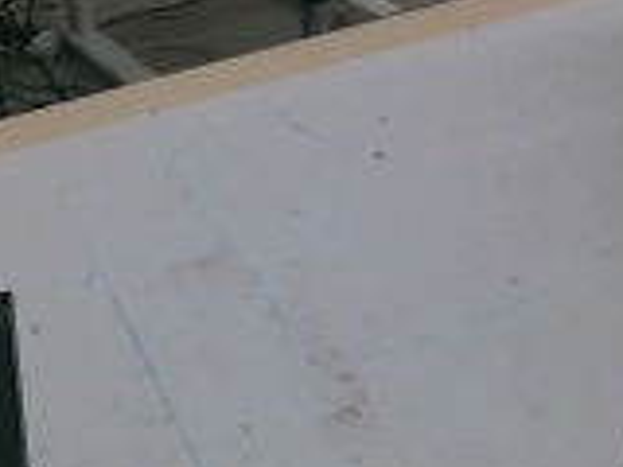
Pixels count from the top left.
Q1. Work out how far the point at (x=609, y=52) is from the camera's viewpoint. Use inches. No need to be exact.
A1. 19 inches

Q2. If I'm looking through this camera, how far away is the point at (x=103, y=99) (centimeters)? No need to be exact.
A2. 49 centimeters

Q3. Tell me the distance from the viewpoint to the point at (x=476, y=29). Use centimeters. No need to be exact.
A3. 52 centimeters

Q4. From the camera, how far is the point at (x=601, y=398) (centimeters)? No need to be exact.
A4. 29 centimeters

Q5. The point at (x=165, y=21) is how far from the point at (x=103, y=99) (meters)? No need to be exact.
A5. 1.71 meters

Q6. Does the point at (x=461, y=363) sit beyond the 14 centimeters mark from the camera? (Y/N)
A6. Y

